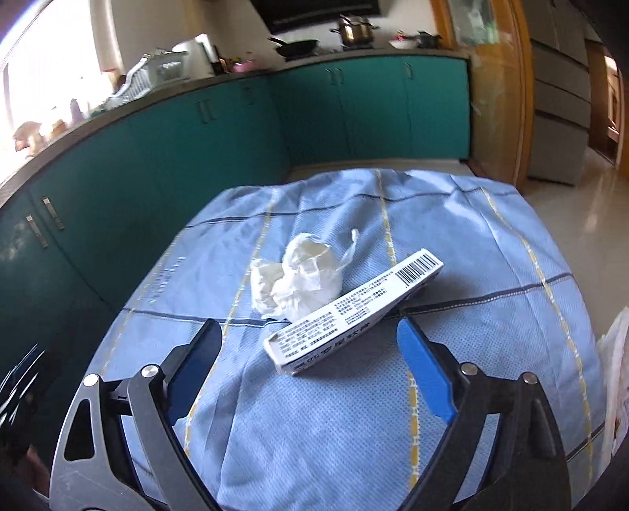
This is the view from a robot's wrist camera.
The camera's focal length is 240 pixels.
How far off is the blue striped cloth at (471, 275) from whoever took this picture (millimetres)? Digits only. 185
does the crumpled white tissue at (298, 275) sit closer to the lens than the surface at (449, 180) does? yes
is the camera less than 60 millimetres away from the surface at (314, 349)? no
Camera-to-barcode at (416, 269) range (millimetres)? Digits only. 161
